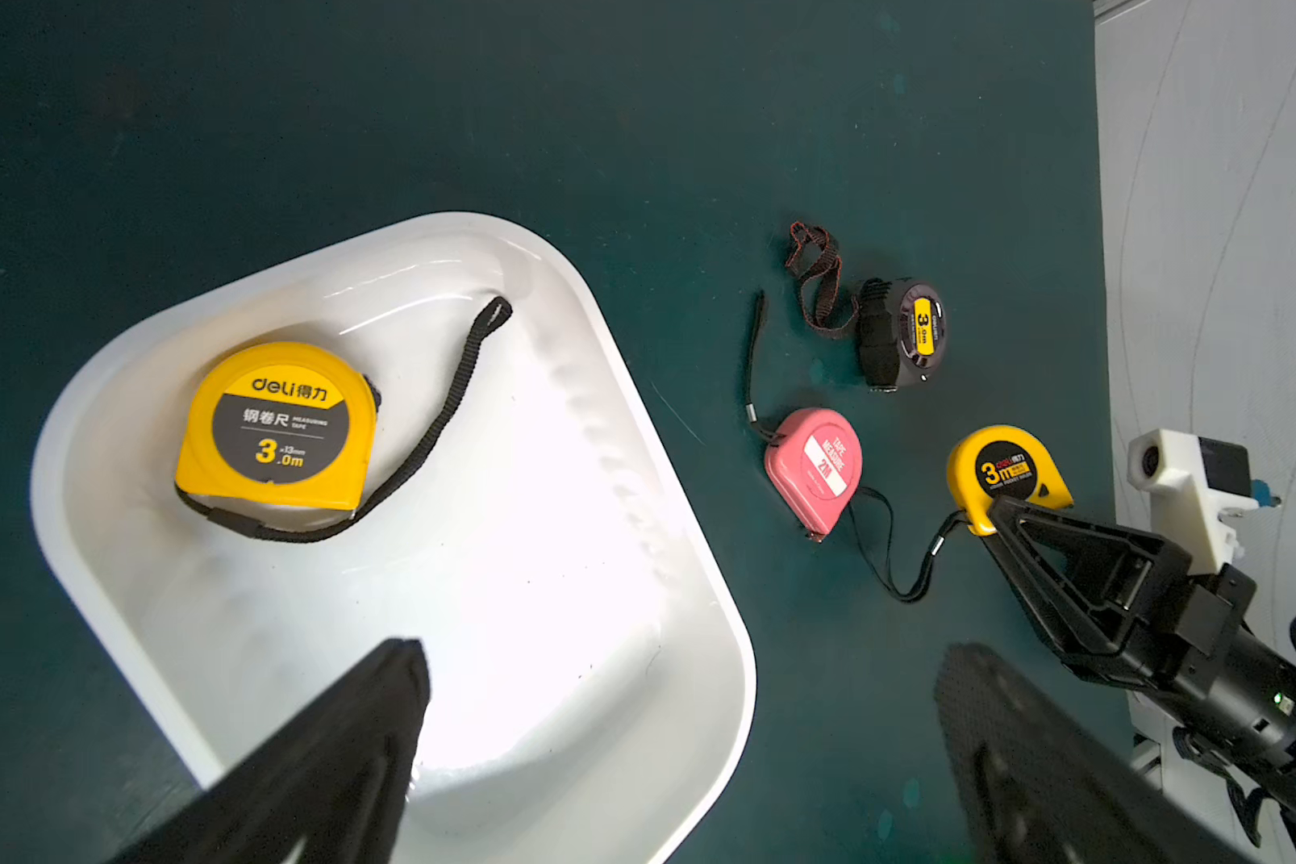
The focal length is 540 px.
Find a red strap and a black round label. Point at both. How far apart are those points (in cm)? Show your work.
Red strap: at (825, 268), depth: about 33.6 cm
Black round label: at (277, 439), depth: about 19.0 cm
Difference across the image: about 24.4 cm
Depth difference = 33.6 - 19.0 = 14.6 cm
Straight-line distance = sqrt(difference across the image^2 + depth difference^2) = sqrt(24.4^2 + 14.6^2) = 28.4 cm
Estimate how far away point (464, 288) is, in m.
0.243
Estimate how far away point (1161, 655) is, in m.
0.250
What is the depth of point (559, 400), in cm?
26.3
